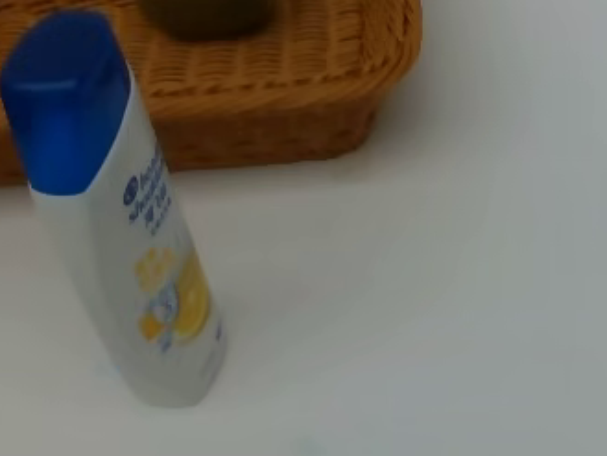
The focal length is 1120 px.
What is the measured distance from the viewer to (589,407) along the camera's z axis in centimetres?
45.0

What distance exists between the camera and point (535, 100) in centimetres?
59.5

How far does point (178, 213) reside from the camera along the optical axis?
437 millimetres

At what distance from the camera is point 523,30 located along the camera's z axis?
64.2cm

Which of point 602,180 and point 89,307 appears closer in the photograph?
point 89,307

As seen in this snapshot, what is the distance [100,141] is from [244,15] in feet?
0.939

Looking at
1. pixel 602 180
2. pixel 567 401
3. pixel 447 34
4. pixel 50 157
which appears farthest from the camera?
pixel 447 34

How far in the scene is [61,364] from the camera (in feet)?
1.680

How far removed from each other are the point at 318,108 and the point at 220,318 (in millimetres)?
109

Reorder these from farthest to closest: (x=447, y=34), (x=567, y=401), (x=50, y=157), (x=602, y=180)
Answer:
1. (x=447, y=34)
2. (x=602, y=180)
3. (x=567, y=401)
4. (x=50, y=157)

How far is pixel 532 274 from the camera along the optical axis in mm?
506

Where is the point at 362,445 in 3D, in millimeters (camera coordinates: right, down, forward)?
(24, 88, 454)

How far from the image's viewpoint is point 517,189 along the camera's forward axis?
0.548 m

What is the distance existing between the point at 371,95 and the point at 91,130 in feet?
0.599

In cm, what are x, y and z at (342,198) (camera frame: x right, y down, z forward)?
(1.9, -1.5, 56.2)

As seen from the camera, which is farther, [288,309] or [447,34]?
[447,34]

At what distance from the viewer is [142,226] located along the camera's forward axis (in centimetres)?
41.1

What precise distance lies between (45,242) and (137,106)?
0.638 ft

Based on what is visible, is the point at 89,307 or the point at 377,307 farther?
the point at 377,307

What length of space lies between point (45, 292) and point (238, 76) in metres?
0.172

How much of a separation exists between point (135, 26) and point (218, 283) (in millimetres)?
223

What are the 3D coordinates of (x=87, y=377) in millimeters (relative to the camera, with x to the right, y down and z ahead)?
(-94, 65, 504)

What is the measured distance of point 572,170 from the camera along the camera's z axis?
55.0 centimetres
